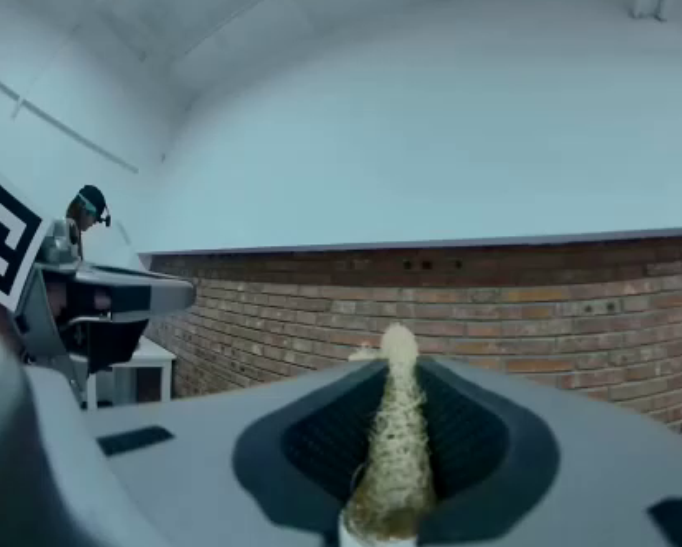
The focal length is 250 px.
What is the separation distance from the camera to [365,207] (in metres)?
0.889

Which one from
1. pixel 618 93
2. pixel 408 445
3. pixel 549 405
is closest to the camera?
pixel 549 405

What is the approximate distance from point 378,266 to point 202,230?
42.14 inches

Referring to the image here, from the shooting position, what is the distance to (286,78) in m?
1.384

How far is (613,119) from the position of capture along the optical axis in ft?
1.450

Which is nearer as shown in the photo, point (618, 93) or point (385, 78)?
point (618, 93)

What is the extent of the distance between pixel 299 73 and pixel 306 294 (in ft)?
4.499

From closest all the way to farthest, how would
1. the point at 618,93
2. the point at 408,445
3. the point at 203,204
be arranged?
the point at 408,445 < the point at 618,93 < the point at 203,204

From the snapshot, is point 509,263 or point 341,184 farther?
point 341,184

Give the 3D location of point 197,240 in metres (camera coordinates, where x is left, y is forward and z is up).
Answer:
(0.841, 1.419, 0.168)

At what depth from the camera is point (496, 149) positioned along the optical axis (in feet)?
2.204

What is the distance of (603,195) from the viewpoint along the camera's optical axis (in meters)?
0.472

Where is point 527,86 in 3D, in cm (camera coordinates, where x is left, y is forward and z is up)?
(-70.2, 62.5, 73.0)

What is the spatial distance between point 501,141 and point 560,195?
0.288 meters

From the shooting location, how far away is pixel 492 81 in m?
0.702

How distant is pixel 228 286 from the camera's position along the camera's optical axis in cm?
140.2

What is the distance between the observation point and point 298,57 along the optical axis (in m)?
1.405

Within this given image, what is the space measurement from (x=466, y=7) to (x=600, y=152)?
3.956 feet

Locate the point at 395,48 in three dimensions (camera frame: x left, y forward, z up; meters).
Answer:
(-0.226, 0.986, 1.188)

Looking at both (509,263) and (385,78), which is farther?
(385,78)

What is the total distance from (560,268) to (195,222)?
185.1 centimetres

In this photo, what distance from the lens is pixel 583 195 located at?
0.508 meters

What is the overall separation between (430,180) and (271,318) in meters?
0.920
